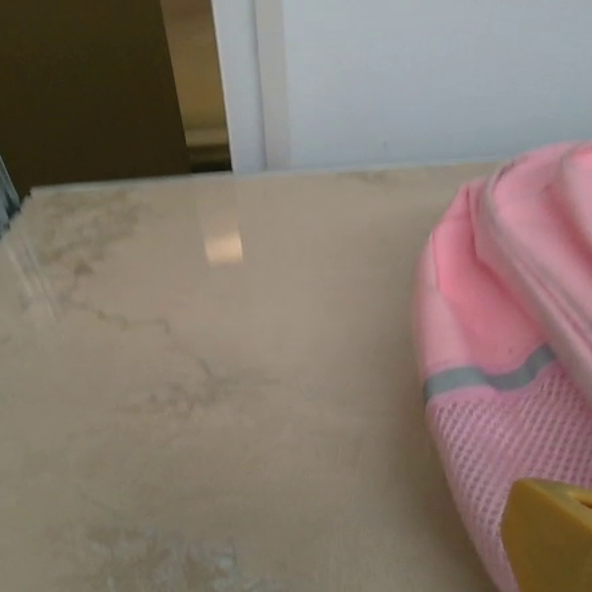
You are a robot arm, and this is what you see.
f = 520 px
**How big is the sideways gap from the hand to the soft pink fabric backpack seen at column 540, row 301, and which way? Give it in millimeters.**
Right 118 millimeters

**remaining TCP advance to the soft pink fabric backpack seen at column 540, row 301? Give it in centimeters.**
11.6 centimeters

